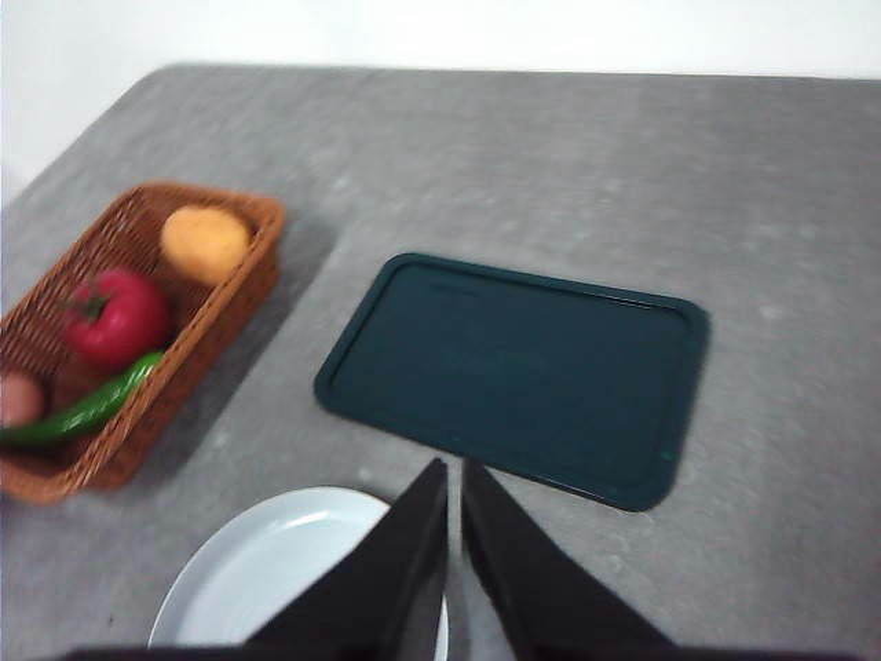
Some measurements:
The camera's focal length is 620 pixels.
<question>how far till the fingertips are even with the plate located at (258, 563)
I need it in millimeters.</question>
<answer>220 millimeters</answer>
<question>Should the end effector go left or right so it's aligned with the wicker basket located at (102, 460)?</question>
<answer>left</answer>
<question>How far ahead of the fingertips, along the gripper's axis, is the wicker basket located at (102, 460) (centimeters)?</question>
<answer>25.3 centimeters</answer>
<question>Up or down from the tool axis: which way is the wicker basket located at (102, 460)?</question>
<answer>down</answer>
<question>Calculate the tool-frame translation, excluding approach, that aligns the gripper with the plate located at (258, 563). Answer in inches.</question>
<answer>left by 5.0 inches; down by 8.6 inches</answer>
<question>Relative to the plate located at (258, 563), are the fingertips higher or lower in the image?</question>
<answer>higher</answer>
